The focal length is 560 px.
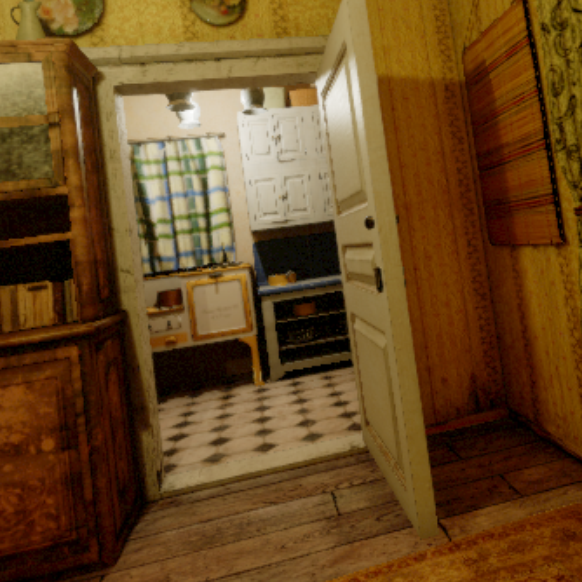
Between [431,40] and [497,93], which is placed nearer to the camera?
[497,93]

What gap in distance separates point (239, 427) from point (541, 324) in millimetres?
2213

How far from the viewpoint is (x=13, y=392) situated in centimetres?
249

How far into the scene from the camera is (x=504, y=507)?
2.31 meters

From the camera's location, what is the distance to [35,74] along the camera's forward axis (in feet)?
8.31

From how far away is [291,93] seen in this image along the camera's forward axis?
5253 millimetres

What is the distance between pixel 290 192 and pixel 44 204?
263 centimetres

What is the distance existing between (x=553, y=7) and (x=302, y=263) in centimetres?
407

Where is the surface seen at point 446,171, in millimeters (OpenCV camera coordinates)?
(923, -708, 3134)

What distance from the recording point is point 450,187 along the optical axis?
3141mm

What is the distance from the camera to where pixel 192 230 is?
220 inches

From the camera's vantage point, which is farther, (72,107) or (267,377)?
(267,377)

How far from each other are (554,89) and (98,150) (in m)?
2.21

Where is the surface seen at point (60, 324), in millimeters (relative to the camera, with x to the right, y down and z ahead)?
(-1000, 122, 2741)

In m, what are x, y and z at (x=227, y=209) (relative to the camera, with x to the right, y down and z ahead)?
(-0.60, -0.83, 5.59)

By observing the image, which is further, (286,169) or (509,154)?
(286,169)

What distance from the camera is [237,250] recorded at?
5700 millimetres

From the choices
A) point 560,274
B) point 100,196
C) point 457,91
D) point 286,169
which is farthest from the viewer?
point 286,169

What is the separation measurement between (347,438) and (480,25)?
2434mm

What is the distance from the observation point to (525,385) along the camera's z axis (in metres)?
2.96

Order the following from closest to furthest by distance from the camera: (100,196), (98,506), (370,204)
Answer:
(370,204)
(98,506)
(100,196)

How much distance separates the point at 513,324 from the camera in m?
2.98

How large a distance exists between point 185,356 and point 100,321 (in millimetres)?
3191
